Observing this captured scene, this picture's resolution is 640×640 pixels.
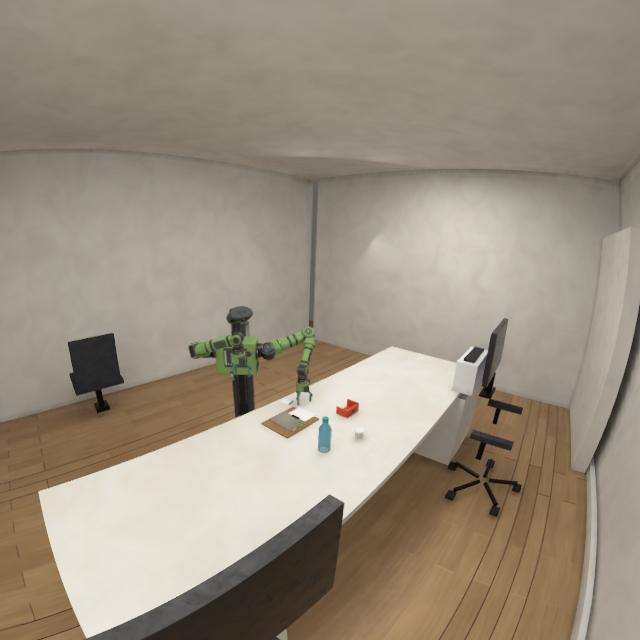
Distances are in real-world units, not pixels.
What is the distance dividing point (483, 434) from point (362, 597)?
126.5cm

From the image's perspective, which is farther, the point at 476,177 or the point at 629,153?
the point at 476,177

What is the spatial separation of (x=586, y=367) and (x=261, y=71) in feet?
13.920

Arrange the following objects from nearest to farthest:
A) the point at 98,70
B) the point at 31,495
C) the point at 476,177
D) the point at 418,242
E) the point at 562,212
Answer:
the point at 98,70, the point at 31,495, the point at 562,212, the point at 476,177, the point at 418,242

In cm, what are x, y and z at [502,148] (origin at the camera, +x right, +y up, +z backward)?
(187.9, 176.6, -255.2)

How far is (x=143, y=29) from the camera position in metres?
0.929

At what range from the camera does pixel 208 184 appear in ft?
12.675

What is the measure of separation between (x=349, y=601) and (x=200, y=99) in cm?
348.4

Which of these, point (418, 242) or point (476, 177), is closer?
point (476, 177)

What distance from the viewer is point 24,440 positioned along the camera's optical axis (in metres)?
2.040

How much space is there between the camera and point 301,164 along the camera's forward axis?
13.839 ft

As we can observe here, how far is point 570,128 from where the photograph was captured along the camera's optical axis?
1.638 metres

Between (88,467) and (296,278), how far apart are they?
435.9 cm

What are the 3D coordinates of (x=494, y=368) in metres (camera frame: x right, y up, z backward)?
(1.282, -0.356, -2.069)

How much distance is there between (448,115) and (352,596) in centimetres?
341.2

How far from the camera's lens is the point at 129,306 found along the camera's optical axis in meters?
3.376

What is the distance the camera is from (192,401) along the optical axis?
11.074 ft

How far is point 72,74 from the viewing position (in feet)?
3.618

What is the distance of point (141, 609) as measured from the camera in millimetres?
577

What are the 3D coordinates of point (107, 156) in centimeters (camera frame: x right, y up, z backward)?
(-244.0, 187.7, -272.5)

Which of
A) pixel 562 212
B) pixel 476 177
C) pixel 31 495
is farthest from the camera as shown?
pixel 476 177

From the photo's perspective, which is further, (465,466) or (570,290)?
(570,290)

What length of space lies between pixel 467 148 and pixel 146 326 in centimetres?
431.0
